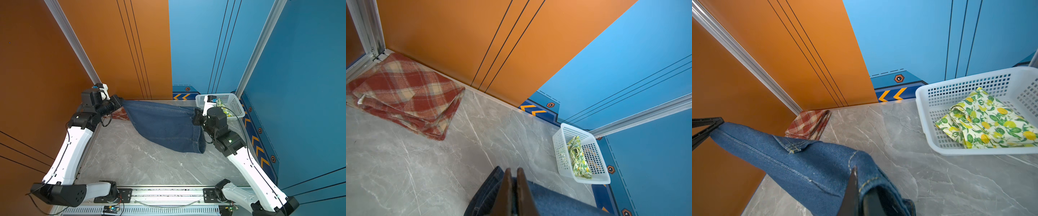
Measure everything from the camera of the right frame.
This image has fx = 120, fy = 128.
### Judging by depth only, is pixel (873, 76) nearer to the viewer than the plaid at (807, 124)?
Yes.

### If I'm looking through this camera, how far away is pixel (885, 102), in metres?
~0.670m.

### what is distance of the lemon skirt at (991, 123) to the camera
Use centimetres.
~36.2cm.

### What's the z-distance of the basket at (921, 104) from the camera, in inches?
~17.2in.

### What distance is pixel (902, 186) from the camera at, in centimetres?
~39.0cm.

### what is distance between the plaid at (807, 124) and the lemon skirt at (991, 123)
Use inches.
~31.5in.

